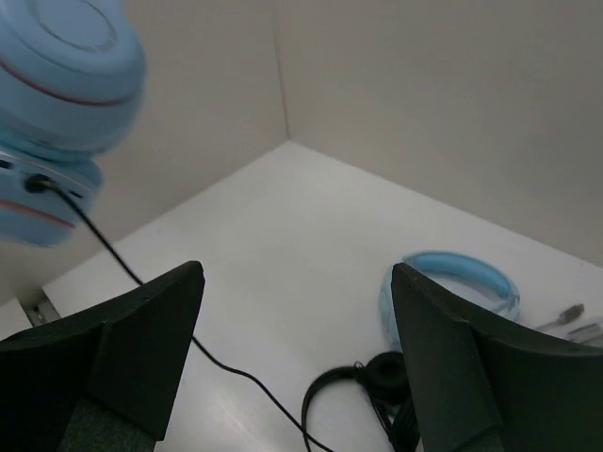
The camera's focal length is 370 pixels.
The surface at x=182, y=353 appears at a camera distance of 127 mm.
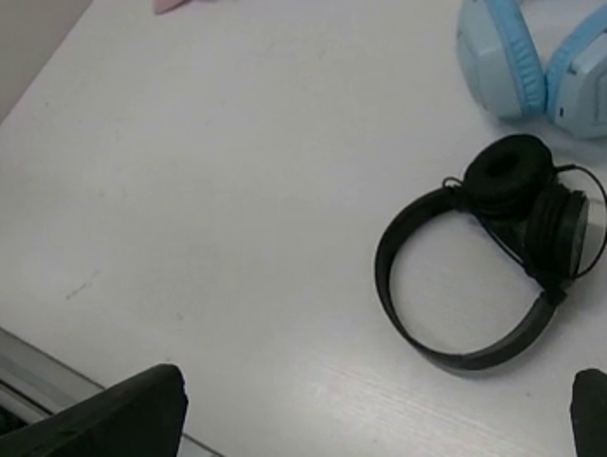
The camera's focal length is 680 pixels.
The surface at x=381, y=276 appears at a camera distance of 523 mm.
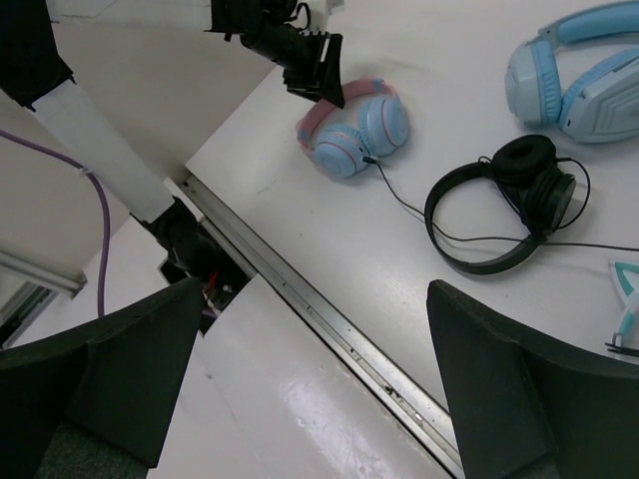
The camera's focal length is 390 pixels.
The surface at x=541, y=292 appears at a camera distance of 411 mm.
